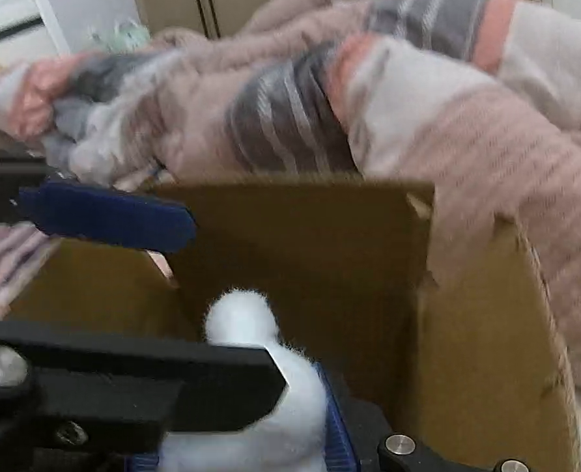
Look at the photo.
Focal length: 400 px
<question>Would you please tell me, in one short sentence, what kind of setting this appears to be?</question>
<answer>It appears to be an indoor room with rumpled bedding in the background.</answer>
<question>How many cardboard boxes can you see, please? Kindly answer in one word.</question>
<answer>One</answer>
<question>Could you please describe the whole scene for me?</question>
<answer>A black gripper reaches in from the left in front of a fuzzy white object, with an open brown cardboard box around it. Behind the box is a rumpled, soft-looking blanket in pink, grey and white.</answer>
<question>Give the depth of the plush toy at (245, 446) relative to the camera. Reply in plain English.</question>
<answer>The camera depth at the plush toy at (245, 446) is 81 mm.</answer>
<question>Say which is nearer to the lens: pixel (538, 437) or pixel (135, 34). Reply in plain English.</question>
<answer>From the camera's viewpoint, the closer of pixel (538, 437) and pixel (135, 34) is pixel (538, 437).</answer>
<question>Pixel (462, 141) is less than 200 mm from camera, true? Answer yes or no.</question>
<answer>No</answer>
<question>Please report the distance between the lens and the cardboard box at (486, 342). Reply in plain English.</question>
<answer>From the lens, the cardboard box at (486, 342) is about 117 mm away.</answer>
